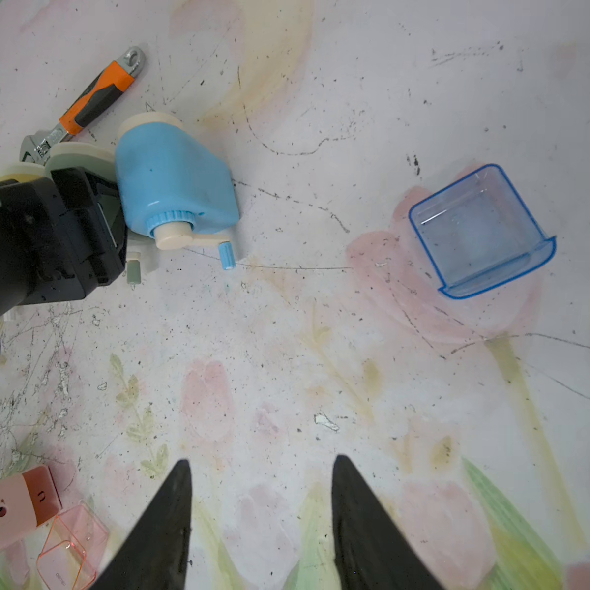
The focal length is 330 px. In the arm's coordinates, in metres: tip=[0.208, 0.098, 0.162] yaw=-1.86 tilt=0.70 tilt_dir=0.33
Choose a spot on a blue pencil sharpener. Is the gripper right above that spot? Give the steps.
Blue pencil sharpener: pixel (172, 188)
Where the gripper would land: (354, 386)
Gap right in the picture ≈ -0.095 m
Gap up in the picture ≈ 0.119 m
Picture right, in the arm's axes = (cos(yaw), sin(yaw)) = (cos(-1.86), sin(-1.86)) = (-0.285, -0.958)
Picture up, in the arm's axes = (-sin(yaw), cos(yaw)) = (0.958, -0.285)
Move = gap right * picture right + gap up * picture up = -0.095 * (-0.285, -0.958) + 0.119 * (0.958, -0.285) = (0.141, 0.057) m
Goal = tip + move = (0.208, 0.098) + (0.141, 0.057) = (0.349, 0.155) m
Length of the move = sqrt(0.141^2 + 0.057^2) = 0.152 m
Lined up (within 0.02 m)? 0.152 >= 0.02, so no
